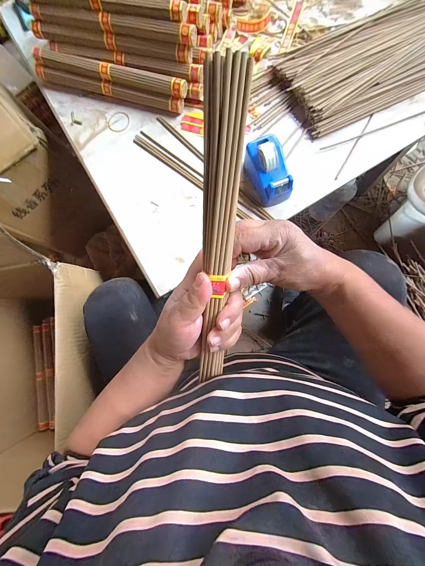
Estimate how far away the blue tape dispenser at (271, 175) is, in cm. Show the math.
Edge pixels: (255, 139), (277, 204)
Real span ≈ 11.7 cm
Span in pixels = √((277 − 255)² + (204 − 139)²) = 69 px
Focal length ≈ 230 px
Distance = focal length × real span ÷ span in pixels = 230 × 11.7 ÷ 69 = 39.0 cm
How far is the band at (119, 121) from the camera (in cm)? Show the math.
Edge pixels: (107, 121), (129, 121)
Real span ≈ 4.6 cm
Span in pixels = 129 − 107 = 22 px
Distance = focal length × real span ÷ span in pixels = 230 × 4.6 ÷ 22 = 48.1 cm
